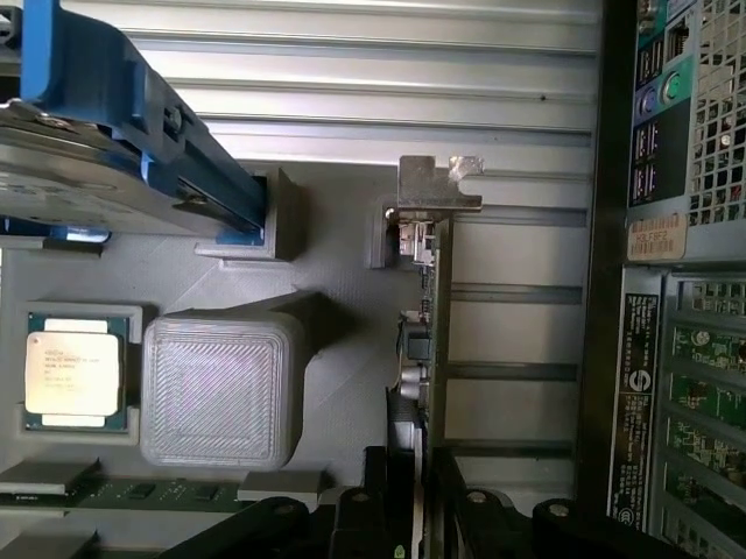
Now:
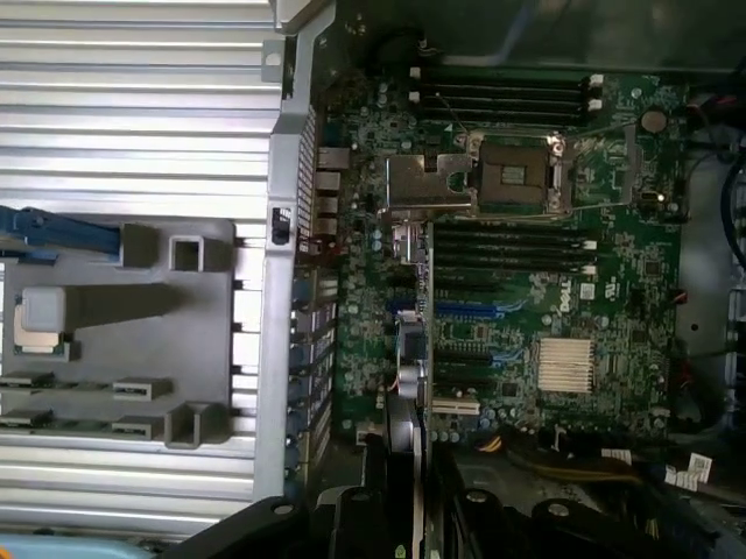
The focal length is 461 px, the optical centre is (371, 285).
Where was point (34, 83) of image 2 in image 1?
out of view
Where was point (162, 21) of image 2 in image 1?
out of view
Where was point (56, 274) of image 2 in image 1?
[106, 271]
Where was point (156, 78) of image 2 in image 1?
out of view
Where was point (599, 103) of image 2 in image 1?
out of view
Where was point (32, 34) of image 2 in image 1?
out of view
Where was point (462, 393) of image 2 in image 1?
out of view
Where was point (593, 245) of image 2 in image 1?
out of view
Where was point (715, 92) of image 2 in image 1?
out of view
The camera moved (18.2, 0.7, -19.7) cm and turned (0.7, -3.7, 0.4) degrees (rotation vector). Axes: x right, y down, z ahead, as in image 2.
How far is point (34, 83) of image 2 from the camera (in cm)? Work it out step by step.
In image 1: out of view, so can't triangulate
Depth by eye ≈ 43.3 cm
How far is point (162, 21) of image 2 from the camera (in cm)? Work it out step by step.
In image 1: out of view, so can't triangulate
Depth by eye ≈ 42.4 cm
